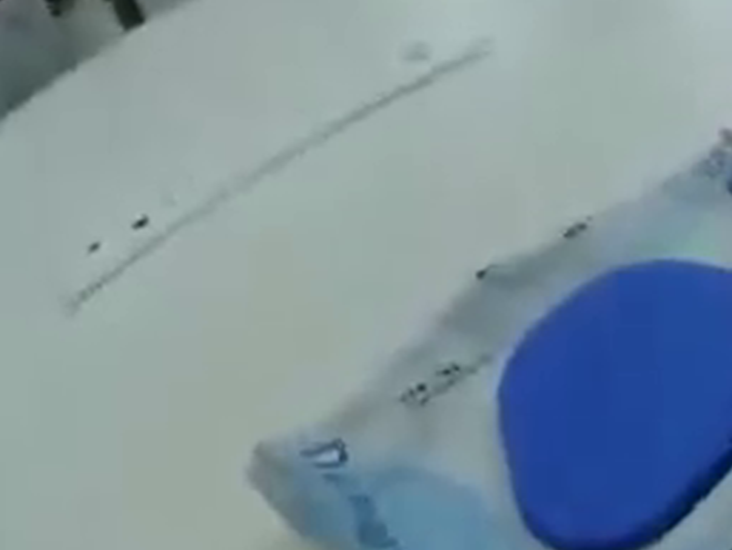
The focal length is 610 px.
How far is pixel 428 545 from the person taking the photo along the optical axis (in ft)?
0.476

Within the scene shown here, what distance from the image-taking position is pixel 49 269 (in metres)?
0.348

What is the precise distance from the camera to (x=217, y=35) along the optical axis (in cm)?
57.2

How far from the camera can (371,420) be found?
0.585 ft

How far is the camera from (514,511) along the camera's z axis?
147mm

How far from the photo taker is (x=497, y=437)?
0.531 feet

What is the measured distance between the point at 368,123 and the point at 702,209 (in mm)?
191

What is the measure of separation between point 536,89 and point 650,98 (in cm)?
6.2

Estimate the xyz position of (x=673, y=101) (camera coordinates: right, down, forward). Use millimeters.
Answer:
(151, -92, 268)

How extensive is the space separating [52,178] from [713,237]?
0.480 m

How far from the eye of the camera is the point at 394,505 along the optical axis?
6.12 inches

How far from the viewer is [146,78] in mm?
557

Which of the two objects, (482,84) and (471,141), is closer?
(471,141)

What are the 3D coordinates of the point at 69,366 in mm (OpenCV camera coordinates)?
(-148, 41, 271)

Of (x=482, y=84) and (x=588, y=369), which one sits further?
(x=482, y=84)

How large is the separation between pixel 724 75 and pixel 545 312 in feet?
0.660

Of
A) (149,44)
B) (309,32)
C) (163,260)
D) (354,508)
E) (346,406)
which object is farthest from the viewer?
(149,44)

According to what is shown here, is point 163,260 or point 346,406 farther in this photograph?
point 163,260

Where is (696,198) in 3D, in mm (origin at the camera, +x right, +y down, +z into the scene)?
(122, -32, 201)

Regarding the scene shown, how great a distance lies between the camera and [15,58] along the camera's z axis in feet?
2.633

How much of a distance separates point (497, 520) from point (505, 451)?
2.0 centimetres

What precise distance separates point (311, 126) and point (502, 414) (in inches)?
9.27

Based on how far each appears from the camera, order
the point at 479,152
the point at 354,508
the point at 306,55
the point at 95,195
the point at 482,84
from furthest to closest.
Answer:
the point at 306,55 → the point at 95,195 → the point at 482,84 → the point at 479,152 → the point at 354,508
